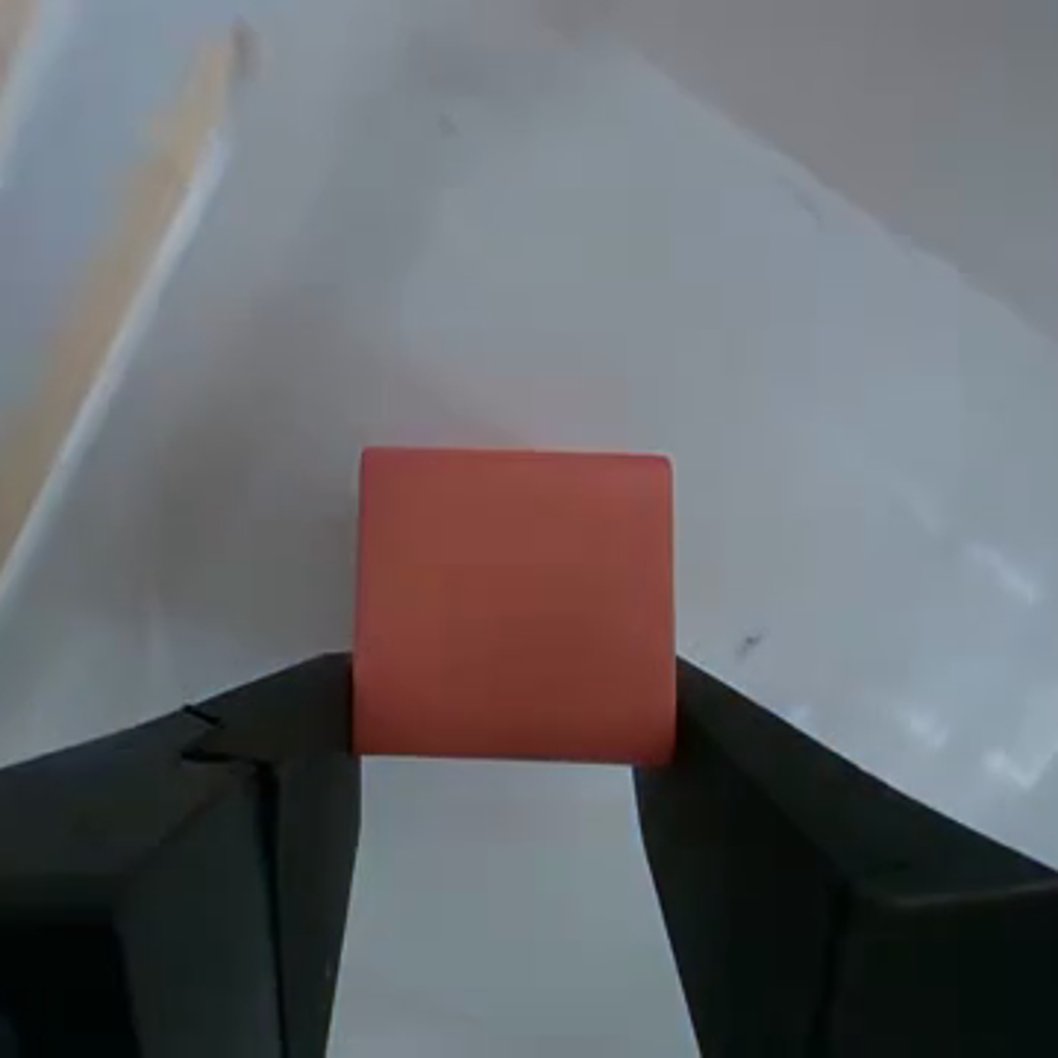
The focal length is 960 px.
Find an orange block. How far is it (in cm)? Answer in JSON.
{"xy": [515, 589], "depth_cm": 8.2}
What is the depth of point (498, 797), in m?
0.135
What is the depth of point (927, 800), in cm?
15.8
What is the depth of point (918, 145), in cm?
12.5
